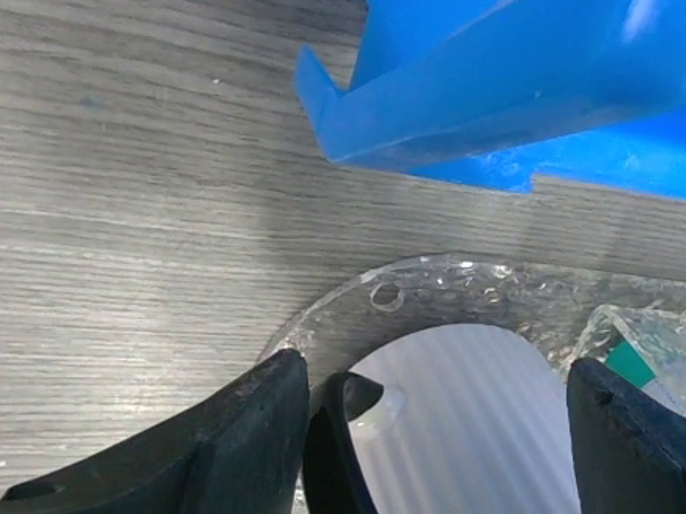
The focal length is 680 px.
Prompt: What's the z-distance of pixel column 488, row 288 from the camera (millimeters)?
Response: 209

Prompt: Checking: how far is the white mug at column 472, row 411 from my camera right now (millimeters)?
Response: 172

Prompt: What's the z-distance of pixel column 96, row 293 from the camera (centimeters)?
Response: 18.2

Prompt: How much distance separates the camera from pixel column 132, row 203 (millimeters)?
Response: 171

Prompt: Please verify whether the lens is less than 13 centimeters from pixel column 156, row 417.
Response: Nope.

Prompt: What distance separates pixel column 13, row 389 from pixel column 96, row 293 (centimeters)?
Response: 3.8

